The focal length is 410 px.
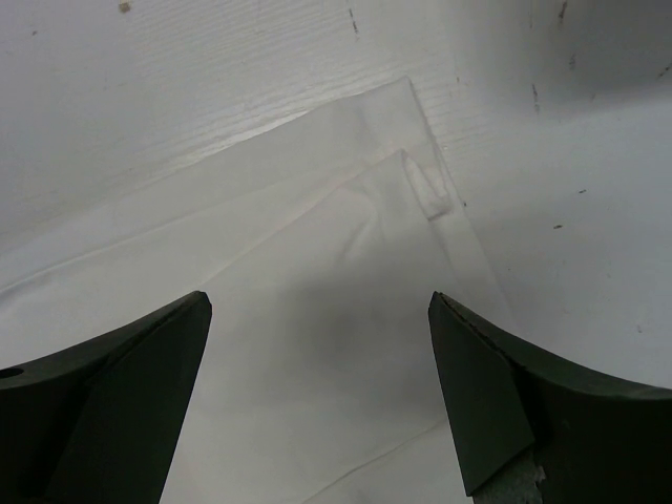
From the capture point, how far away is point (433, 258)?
22.9 centimetres

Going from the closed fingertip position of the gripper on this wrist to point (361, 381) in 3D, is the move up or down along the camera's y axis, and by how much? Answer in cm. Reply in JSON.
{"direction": "down", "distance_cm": 5.6}

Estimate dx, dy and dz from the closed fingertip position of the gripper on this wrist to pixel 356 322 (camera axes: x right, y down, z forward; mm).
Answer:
(18, 21, 88)

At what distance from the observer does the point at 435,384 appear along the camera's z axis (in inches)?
9.41

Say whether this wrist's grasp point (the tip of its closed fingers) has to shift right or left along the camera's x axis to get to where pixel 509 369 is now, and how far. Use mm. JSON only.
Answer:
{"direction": "right", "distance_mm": 42}

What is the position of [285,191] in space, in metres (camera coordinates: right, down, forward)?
(-0.029, -0.037, 0.230)

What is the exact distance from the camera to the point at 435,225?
226mm

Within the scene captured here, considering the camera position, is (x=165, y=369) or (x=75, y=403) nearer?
(x=75, y=403)

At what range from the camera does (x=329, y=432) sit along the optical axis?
248mm

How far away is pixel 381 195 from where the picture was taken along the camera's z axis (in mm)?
226

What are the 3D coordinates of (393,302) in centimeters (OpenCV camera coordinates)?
(3.2, 2.5, 23.4)

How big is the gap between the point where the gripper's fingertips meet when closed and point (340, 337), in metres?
0.095

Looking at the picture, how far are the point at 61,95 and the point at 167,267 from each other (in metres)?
0.115

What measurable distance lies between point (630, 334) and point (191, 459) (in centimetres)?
27.1

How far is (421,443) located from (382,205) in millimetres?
144

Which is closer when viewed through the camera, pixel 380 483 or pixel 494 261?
pixel 494 261

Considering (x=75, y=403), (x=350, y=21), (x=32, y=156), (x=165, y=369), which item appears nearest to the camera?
(x=75, y=403)

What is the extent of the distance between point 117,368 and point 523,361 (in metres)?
0.086

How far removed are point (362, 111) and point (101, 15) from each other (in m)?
0.154

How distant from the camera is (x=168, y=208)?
0.775 ft

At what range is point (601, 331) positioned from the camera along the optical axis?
228 mm

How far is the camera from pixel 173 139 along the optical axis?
0.757ft

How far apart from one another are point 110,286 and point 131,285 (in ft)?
0.044

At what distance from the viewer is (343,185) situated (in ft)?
0.744

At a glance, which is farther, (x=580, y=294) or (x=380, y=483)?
(x=380, y=483)

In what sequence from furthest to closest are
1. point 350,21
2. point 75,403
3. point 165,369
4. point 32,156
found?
point 32,156, point 350,21, point 165,369, point 75,403

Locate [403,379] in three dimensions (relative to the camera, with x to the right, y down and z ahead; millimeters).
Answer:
(39, 71, 240)
